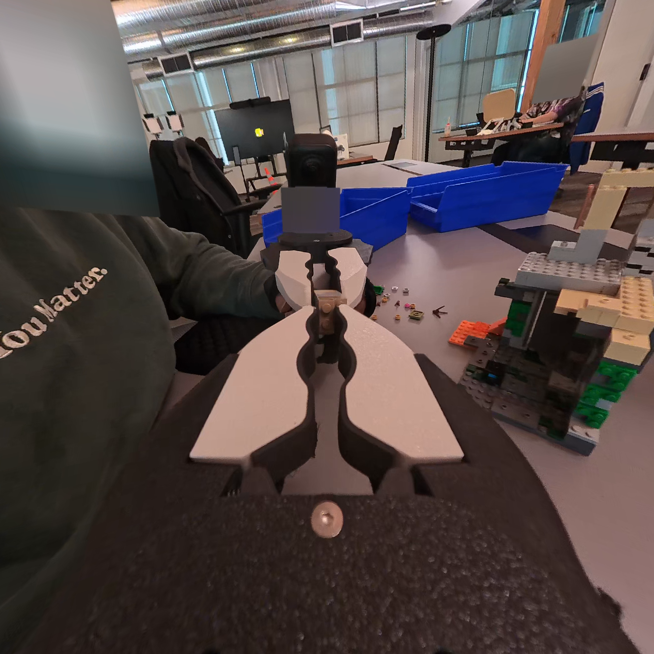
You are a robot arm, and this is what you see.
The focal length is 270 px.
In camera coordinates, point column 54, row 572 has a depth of 16.7 centimetres.
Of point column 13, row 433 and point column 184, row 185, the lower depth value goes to point column 13, row 433.
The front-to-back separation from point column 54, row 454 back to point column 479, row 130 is 284.9 centimetres.
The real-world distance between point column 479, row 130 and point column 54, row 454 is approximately 408.0 centimetres.
